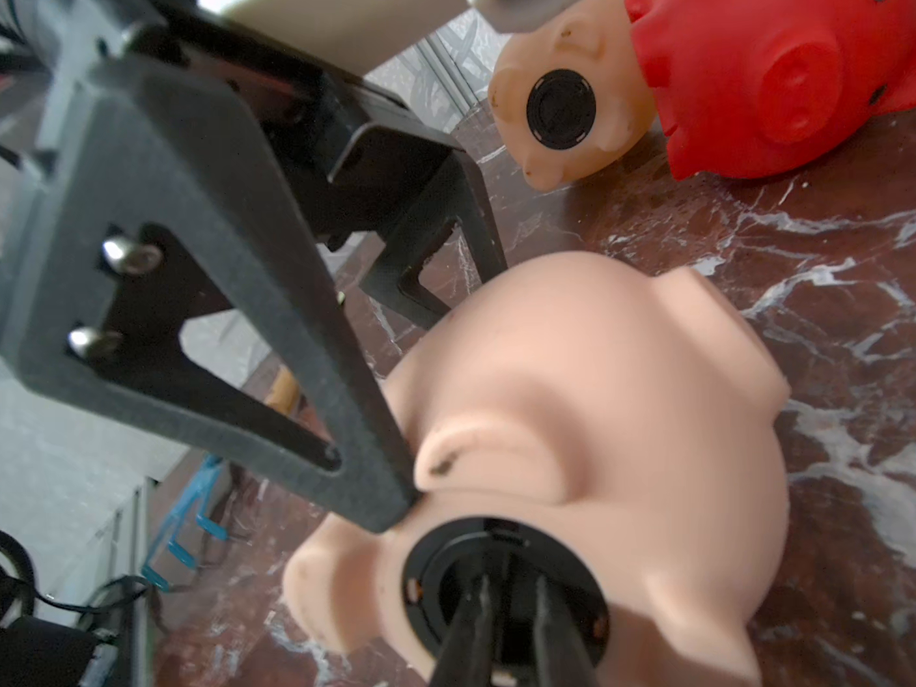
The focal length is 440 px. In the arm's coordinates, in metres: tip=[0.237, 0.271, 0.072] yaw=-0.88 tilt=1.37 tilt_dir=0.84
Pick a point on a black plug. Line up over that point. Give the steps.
Black plug: pixel (426, 580)
Going straight down, the gripper lands at: (511, 595)
Offset right in the image ≈ -0.013 m
Offset up in the image ≈ 0.002 m
Image right, in the arm's axes = (cos(yaw), sin(yaw)) = (cos(-0.88), sin(-0.88)) = (0.637, -0.771)
Image up, in the arm's axes = (-sin(yaw), cos(yaw)) = (0.771, 0.637)
Move = offset right × image right + offset up × image up = -0.013 × (0.637, -0.771) + 0.002 × (0.771, 0.637) = (-0.007, 0.011) m
New position = tip + move = (0.237, 0.271) + (-0.007, 0.011) = (0.230, 0.282) m
Length of the move = √((-0.007)² + 0.011²) = 0.013 m
Lined up before moving (within 0.02 m)? 0.013 < 0.02, so yes
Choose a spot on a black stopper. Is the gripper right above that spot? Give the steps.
Black stopper: pixel (560, 108)
Going straight down, the gripper lands at: (511, 595)
Offset right in the image ≈ 0.038 m
Offset up in the image ≈ 0.267 m
Image right, in the arm's axes = (cos(yaw), sin(yaw)) = (cos(-0.88), sin(-0.88)) = (0.637, -0.771)
Image up, in the arm's axes = (-sin(yaw), cos(yaw)) = (0.771, 0.637)
Move = offset right × image right + offset up × image up = 0.038 × (0.637, -0.771) + 0.267 × (0.771, 0.637) = (0.230, 0.141) m
New position = tip + move = (0.237, 0.271) + (0.230, 0.141) = (0.467, 0.412) m
Length of the move = √(0.230² + 0.141²) = 0.270 m
Lined up (within 0.02 m)? 0.270 ≥ 0.02, so no
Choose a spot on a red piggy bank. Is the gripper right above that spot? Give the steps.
Red piggy bank: pixel (778, 66)
Going straight down, the gripper lands at: (511, 595)
Offset right in the image ≈ 0.118 m
Offset up in the image ≈ 0.145 m
Image right, in the arm's axes = (cos(yaw), sin(yaw)) = (cos(-0.88), sin(-0.88)) = (0.637, -0.771)
Image up, in the arm's axes = (-sin(yaw), cos(yaw)) = (0.771, 0.637)
Move = offset right × image right + offset up × image up = 0.118 × (0.637, -0.771) + 0.145 × (0.771, 0.637) = (0.187, 0.001) m
New position = tip + move = (0.237, 0.271) + (0.187, 0.001) = (0.424, 0.272) m
Length of the move = √(0.187² + 0.001²) = 0.187 m
Lined up (within 0.02 m)? 0.187 ≥ 0.02, so no
